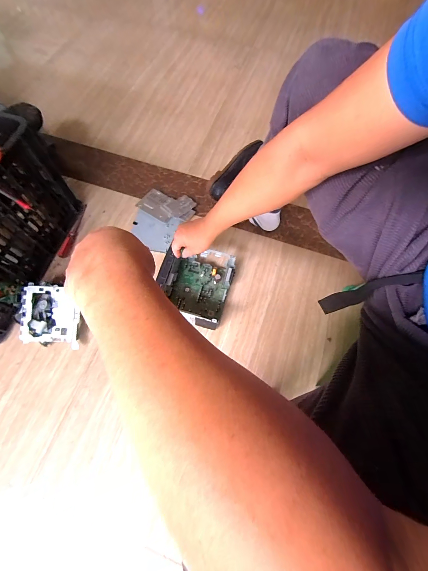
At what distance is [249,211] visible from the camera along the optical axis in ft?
1.441

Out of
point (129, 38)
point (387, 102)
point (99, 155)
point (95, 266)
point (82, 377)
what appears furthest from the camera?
point (129, 38)

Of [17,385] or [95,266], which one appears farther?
[17,385]

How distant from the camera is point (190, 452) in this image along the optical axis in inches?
4.52

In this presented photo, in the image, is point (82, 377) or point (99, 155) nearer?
point (82, 377)

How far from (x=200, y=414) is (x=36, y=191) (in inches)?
29.61

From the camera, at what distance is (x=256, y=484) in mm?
103

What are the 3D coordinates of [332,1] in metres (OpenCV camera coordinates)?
(0.616, -1.474, 1.305)

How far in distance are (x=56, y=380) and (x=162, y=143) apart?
2.757ft

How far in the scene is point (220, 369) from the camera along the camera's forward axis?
0.455ft

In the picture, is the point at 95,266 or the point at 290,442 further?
the point at 95,266

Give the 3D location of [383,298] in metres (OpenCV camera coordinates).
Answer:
(0.245, 0.018, 0.363)

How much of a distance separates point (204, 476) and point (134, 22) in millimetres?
1990

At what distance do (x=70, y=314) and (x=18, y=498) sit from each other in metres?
0.419

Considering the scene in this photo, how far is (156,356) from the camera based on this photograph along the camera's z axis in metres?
0.141

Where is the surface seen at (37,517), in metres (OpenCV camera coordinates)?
(-0.394, 0.518, 0.561)

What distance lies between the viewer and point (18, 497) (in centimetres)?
56.7

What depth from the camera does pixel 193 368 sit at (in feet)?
0.449

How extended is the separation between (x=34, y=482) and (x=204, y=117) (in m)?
1.210

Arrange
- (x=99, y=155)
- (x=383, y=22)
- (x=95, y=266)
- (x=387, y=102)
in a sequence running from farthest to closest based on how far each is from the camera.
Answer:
(x=383, y=22)
(x=99, y=155)
(x=387, y=102)
(x=95, y=266)

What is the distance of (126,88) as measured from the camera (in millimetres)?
1112

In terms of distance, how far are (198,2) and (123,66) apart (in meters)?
0.681

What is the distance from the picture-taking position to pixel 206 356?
14.4 cm
